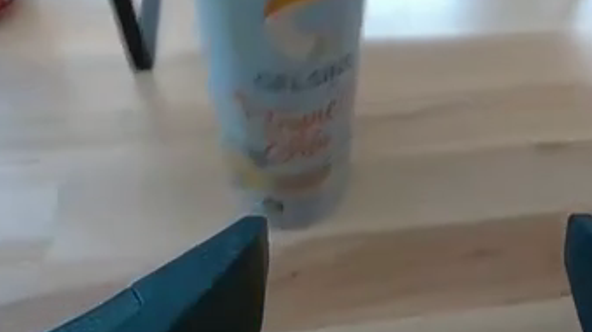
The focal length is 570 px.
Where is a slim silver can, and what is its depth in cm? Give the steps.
Position in the image: (278, 20)
Endpoints: (201, 29), (360, 29)
Span in pixels = 360 - 201 = 159 px
True span ≈ 5.2 cm
Distance from the camera = focal length * true span / span in pixels = 570 * 5.2 / 159 = 18.6 cm
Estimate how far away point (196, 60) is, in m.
0.332
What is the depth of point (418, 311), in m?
0.249
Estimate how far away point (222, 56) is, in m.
0.188
